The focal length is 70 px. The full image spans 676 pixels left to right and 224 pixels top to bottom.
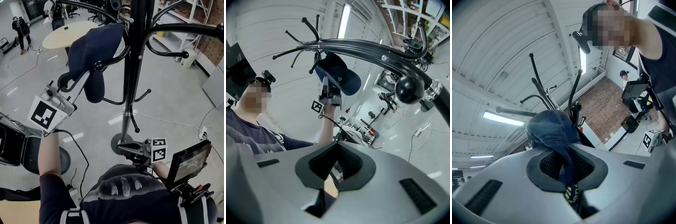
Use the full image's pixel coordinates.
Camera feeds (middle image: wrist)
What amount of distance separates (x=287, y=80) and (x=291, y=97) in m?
0.510

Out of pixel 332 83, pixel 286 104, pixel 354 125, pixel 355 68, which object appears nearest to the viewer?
pixel 332 83

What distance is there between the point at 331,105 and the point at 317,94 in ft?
7.126

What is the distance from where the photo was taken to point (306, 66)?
4.511 ft

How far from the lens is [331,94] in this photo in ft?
1.062

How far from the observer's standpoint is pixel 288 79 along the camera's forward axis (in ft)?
4.122

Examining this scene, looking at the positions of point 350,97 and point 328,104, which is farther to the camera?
point 350,97

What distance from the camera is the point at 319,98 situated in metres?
0.298

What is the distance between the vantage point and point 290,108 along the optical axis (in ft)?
5.902

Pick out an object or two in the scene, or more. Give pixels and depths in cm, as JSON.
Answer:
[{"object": "cap", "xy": [339, 76], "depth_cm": 29.2}]

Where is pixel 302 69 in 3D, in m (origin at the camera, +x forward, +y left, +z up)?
(1.353, 0.889, 1.038)

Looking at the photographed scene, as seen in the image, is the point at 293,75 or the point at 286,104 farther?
the point at 286,104

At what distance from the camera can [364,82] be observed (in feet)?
14.554

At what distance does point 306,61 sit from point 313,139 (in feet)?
13.443

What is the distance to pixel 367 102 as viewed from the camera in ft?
18.065

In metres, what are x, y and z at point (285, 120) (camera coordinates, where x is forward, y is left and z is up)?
(1.888, 1.773, -0.296)

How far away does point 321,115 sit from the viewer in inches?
13.39

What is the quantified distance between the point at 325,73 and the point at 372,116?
596.3 cm
